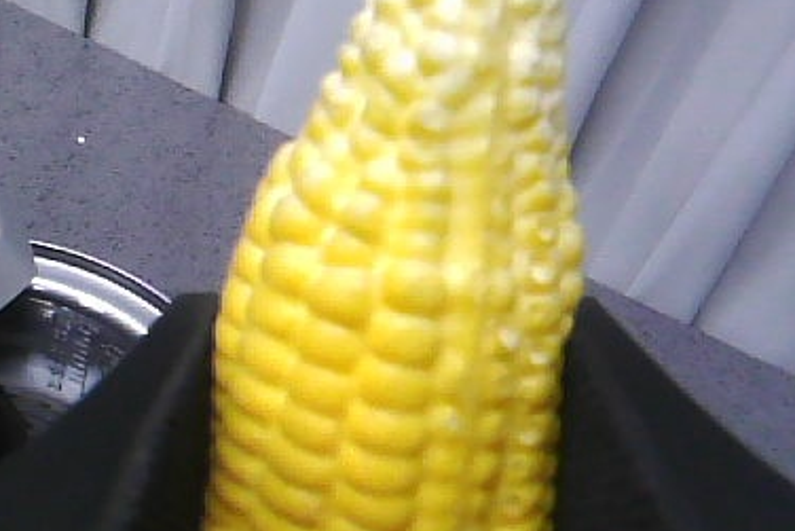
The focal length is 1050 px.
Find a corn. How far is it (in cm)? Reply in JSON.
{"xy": [404, 286], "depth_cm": 9.3}
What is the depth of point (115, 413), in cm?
8.9
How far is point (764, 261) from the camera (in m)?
0.72
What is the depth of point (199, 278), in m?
0.66
